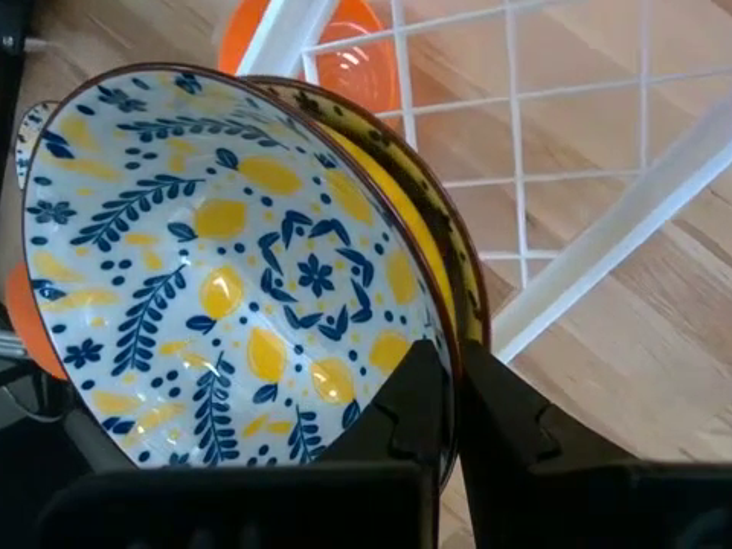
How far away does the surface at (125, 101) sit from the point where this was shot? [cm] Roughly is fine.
12 cm
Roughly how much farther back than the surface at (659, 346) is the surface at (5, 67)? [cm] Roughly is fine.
17 cm
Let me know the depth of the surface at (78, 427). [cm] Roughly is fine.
218 cm
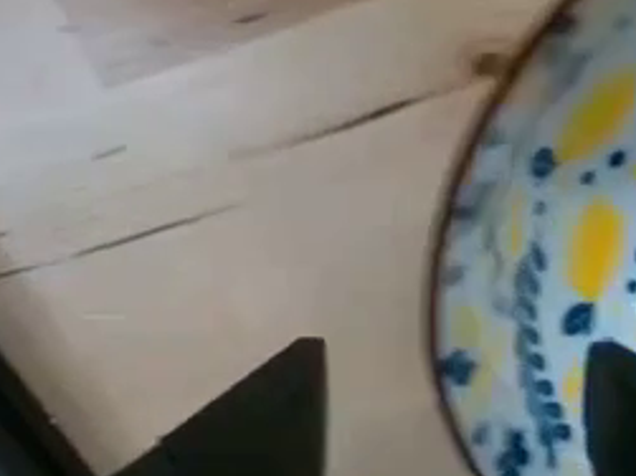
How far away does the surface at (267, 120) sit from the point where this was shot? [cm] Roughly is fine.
15 cm
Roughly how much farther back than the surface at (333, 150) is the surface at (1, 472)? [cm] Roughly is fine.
3 cm
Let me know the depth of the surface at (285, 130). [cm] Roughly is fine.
15 cm
